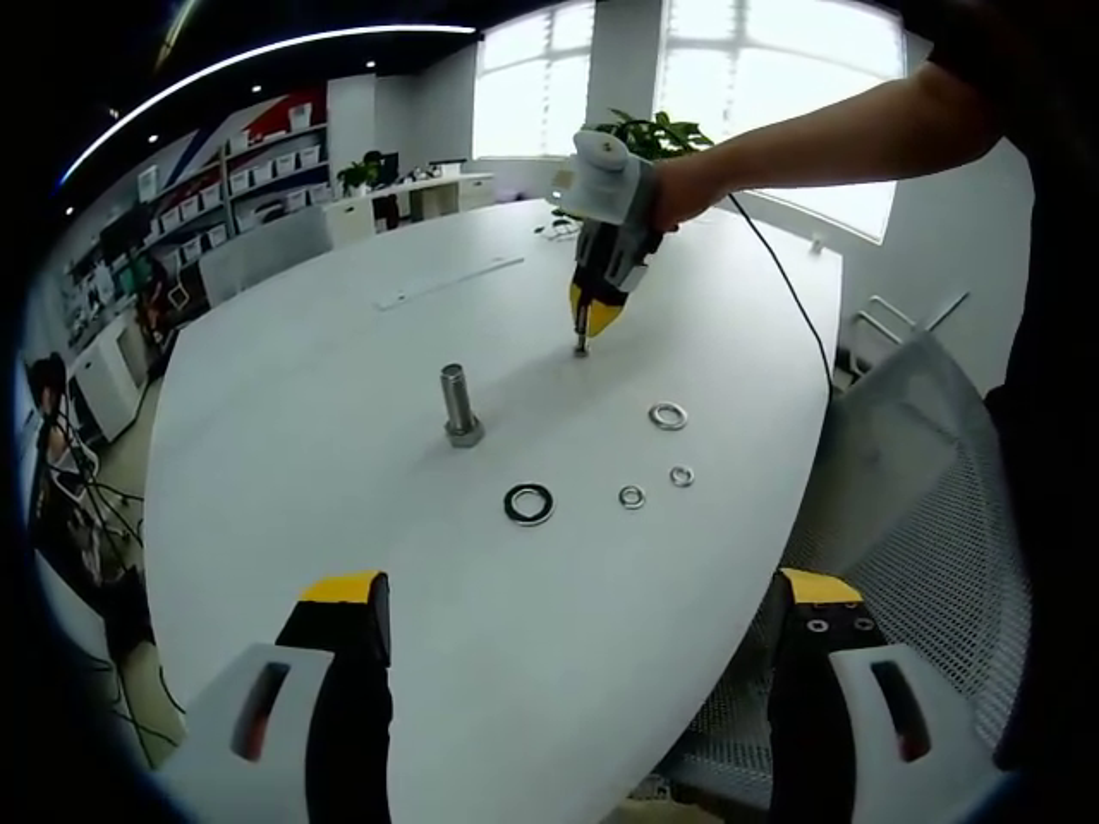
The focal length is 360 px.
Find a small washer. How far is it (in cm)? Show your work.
Position in the image: (521, 490)
Opposite edges: (503, 505), (553, 505)
Apparent size = 553 − 503 = 50 px
Physical size ≈ 3.5 cm
Depth = focal length × physical size / apparent size = 360 × 3.5 / 50 = 25.2 cm
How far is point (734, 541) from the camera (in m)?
0.229
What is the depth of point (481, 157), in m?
3.196
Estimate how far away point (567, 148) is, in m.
2.702
